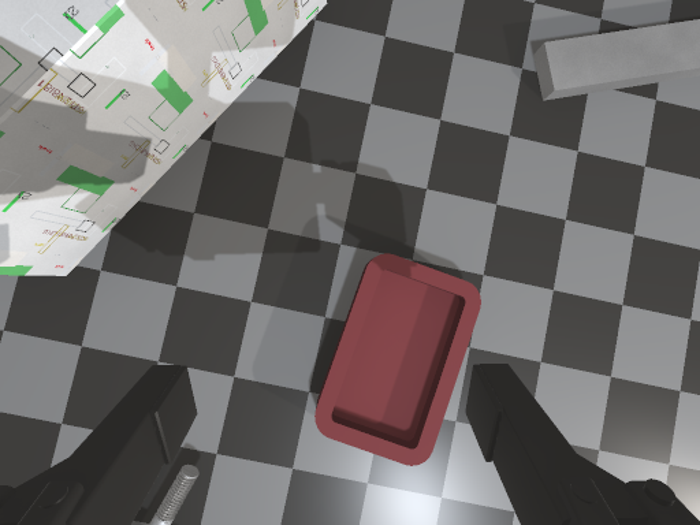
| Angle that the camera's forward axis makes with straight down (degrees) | 4 |
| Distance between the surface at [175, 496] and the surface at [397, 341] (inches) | 5.5 |
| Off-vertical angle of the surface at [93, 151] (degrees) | 0 |
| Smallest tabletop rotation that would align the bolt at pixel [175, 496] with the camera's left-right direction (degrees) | 61 |
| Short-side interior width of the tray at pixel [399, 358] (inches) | 1.9 |
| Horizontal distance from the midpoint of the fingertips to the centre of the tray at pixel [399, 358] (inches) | 1.4 |
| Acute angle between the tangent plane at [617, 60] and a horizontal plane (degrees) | 0 |
